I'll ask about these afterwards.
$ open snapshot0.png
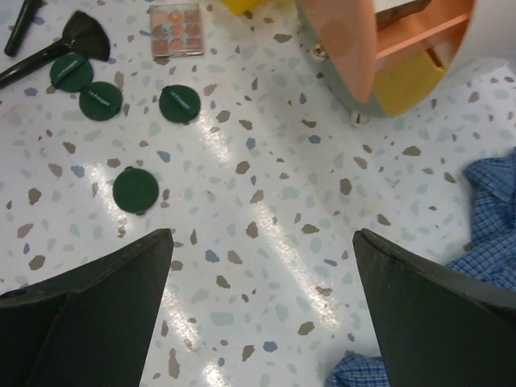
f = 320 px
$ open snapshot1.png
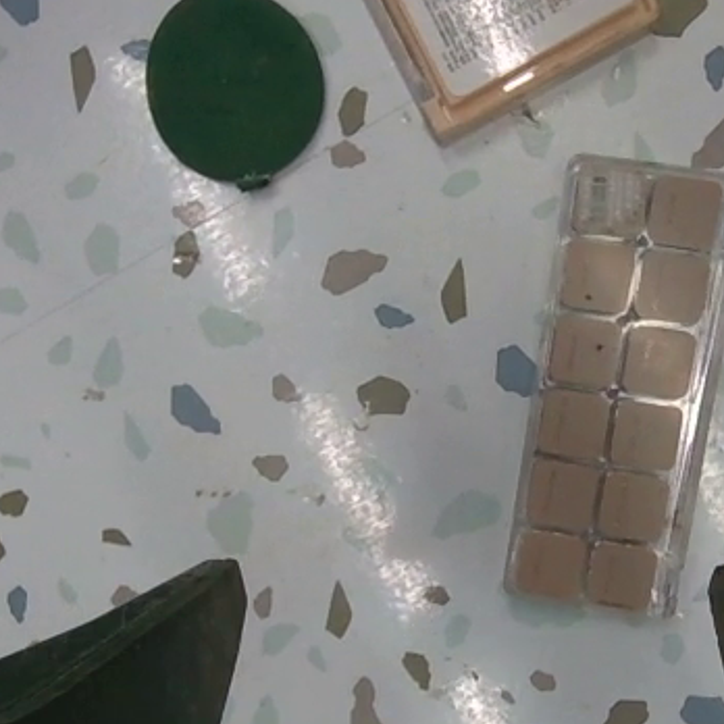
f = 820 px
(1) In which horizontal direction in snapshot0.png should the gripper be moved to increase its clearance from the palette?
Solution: Right
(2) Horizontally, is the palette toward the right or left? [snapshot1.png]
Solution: Right
